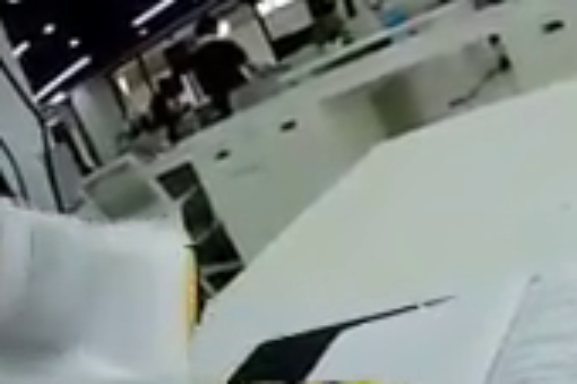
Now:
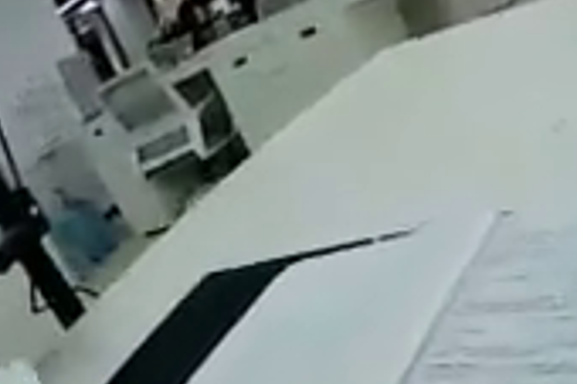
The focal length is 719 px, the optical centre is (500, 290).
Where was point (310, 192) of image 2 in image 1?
[347, 266]
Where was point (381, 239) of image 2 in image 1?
[424, 305]
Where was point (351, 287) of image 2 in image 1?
[408, 345]
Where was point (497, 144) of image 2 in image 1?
[511, 226]
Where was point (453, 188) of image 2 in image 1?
[479, 264]
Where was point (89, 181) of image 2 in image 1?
hidden
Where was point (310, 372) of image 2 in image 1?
out of view
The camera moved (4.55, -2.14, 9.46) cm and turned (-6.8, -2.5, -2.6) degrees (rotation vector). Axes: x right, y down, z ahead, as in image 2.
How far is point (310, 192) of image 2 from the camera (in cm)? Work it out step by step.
In image 1: (347, 266)
Lens distortion: too large to triangulate
Depth by eye ≈ 64.7 cm
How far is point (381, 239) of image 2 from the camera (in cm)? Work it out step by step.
In image 1: (424, 305)
Lens distortion: small
Corrected for the turn = (424, 305) rotated by (6.8, 2.5, 2.6) degrees = (457, 217)
Disparity in x = 457 - 381 = 76 px
Pixels from centre = 457 - 500 = -43 px
Depth = (focal length · move right - pixels from centre · move ahead) / disparity = (719 · 4.55 - (-43) · 9.46) / 76 = (3271.45 - (-406.78)) / 76 = 3678.23 / 76 = 48.4 cm
